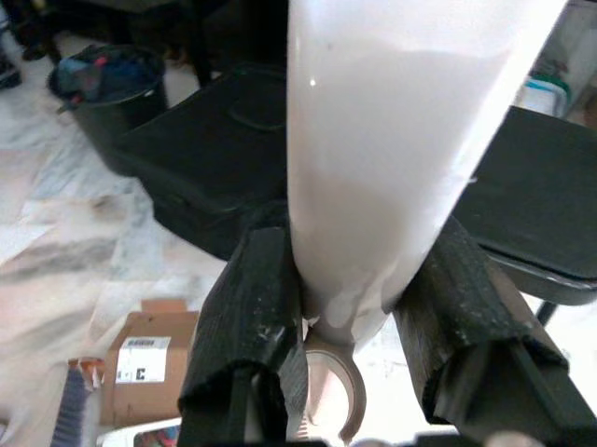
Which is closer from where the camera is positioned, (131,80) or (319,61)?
(319,61)

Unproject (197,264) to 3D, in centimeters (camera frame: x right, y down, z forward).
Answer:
(-24.6, 10.5, 90.0)

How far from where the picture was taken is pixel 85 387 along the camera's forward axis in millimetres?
694

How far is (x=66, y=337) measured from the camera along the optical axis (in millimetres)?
798

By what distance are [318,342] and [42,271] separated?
1016 millimetres

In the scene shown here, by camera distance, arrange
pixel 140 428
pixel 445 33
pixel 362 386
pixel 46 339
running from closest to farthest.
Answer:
1. pixel 445 33
2. pixel 362 386
3. pixel 140 428
4. pixel 46 339

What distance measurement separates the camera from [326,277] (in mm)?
64

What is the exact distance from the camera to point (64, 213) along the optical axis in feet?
3.25

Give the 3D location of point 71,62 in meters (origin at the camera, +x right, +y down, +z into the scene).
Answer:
(-0.576, -0.398, 0.944)

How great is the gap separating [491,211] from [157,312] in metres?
0.69

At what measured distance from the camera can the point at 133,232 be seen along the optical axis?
3.137 ft

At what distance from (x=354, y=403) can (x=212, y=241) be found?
794mm

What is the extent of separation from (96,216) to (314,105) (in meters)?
1.07

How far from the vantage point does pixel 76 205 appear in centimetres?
101.0

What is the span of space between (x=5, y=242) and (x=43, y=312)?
250 mm

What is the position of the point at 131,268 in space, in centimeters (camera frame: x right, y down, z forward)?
(-39.9, 11.3, 89.3)

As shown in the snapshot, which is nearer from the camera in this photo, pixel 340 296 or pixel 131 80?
pixel 340 296

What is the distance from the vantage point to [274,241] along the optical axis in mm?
69

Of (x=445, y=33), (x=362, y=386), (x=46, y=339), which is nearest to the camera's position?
(x=445, y=33)

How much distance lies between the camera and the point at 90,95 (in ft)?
2.89

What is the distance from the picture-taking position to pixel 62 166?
110.4 cm

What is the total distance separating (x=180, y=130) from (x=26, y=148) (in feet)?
2.13

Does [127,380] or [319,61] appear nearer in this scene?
[319,61]
